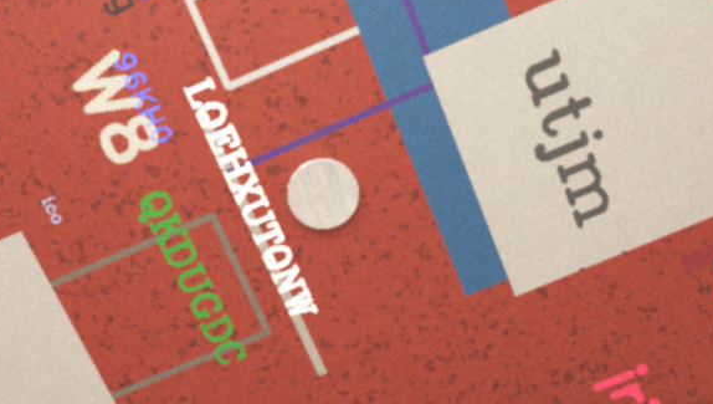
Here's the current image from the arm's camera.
Question: How much is the distance from the surface at (20,378) to the coin located at (323,193)?
1) 24.5 cm
2) 16.1 cm
3) 7.0 cm
4) 10.6 cm
Answer: 4)

Question: From where this photo was taken, how far away is the surface at (20,378)?
1) 38.3 cm
2) 18.8 cm
Answer: 2)

Question: I'd like the distance from the camera to the coin located at (323,193).
1) 39.3 cm
2) 186.3 cm
3) 18.1 cm
4) 85.6 cm
Answer: 3)

Question: How far is the surface at (465,134) from where the picture was taken?
1) 18.2 cm
2) 29.7 cm
Answer: 1)

Question: What's the straight distance from the surface at (179,116) over to the surface at (280,64)?
1) 1.5 cm
2) 3.1 cm
3) 4.5 cm
4) 2.1 cm
Answer: 2)

Question: Report the depth value at the surface at (495,284).
1) 19.3 cm
2) 38.7 cm
Answer: 1)

Question: Quick one: depth of the surface at (179,116)?
1) 5.4 cm
2) 17.4 cm
3) 3.0 cm
4) 9.7 cm
Answer: 2)

